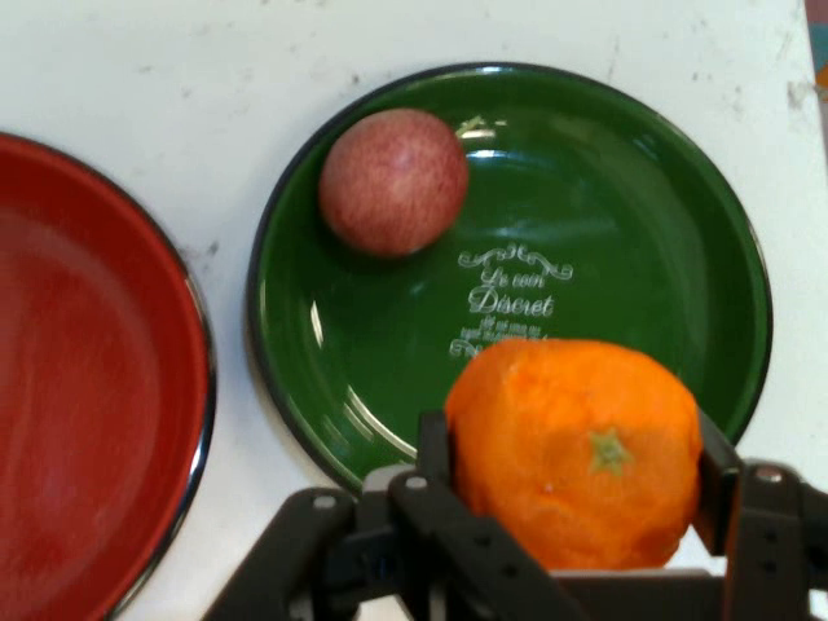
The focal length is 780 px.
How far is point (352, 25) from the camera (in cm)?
41.1
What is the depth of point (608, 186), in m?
0.385
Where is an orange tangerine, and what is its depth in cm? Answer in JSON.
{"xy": [572, 452], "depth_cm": 14.9}
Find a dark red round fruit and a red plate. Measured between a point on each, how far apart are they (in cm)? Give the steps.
Dark red round fruit: at (392, 180), depth ~ 32.3 cm
Red plate: at (78, 387), depth ~ 34.0 cm
Gap across the image ~ 16.1 cm
Depth gap = 34.0 - 32.3 = 1.7 cm
Straight-line distance = sqrt(gap across the image**2 + depth gap**2) = sqrt(16.1**2 + 1.7**2) = 16.2 cm
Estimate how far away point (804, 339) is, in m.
0.373
